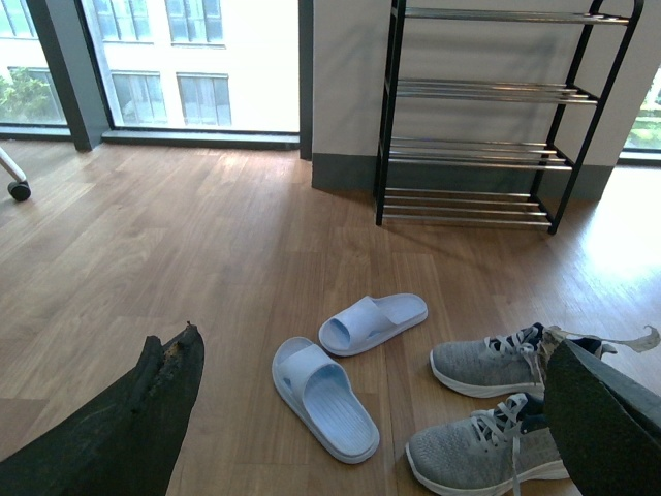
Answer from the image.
<question>Need depth of the point at (643, 262) from the camera. Answer in cm.</question>
<answer>102.3</answer>
<question>What's the range from the camera to the sneakers seen at (485, 362) in cm?</question>
<answer>68.1</answer>
<question>Check which of the point at (174, 126) and the slide seen at (325, 397) is farther from the camera.</question>
<answer>point at (174, 126)</answer>
